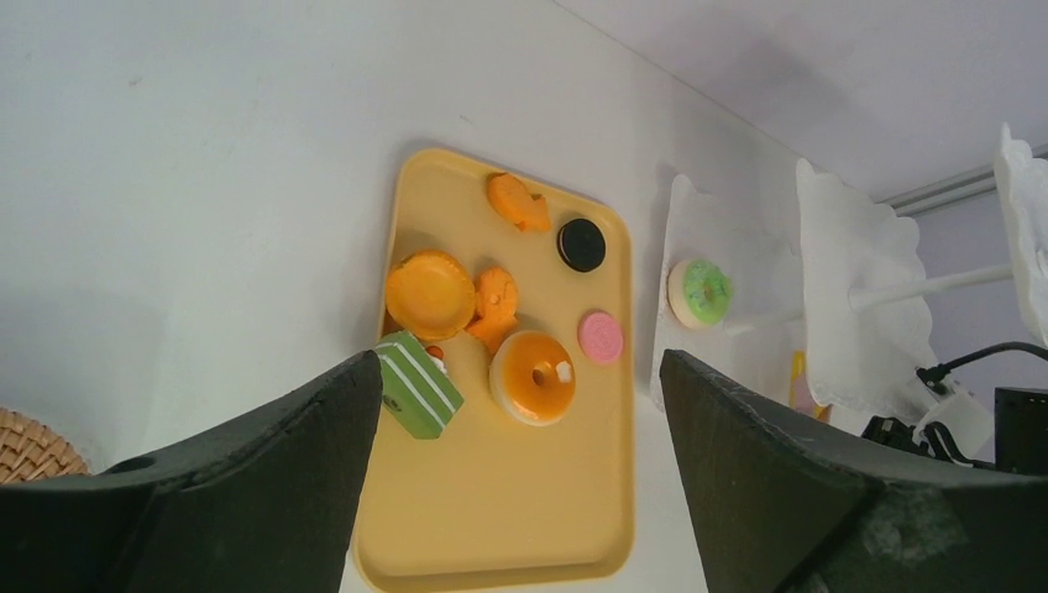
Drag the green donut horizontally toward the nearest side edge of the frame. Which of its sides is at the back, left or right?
left
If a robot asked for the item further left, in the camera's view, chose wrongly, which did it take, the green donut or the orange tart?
the green donut
